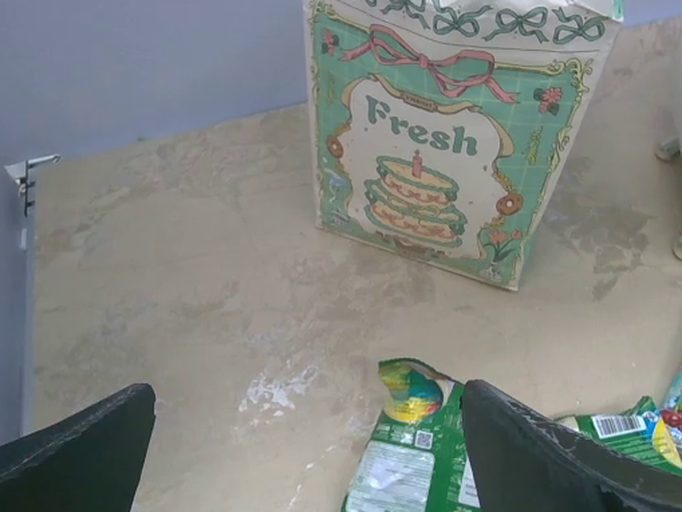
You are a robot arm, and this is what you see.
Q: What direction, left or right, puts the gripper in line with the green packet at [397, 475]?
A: Right
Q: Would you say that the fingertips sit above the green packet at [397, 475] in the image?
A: Yes
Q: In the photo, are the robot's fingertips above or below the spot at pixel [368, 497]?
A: Above
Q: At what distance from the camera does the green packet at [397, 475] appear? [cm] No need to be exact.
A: Around 39 cm
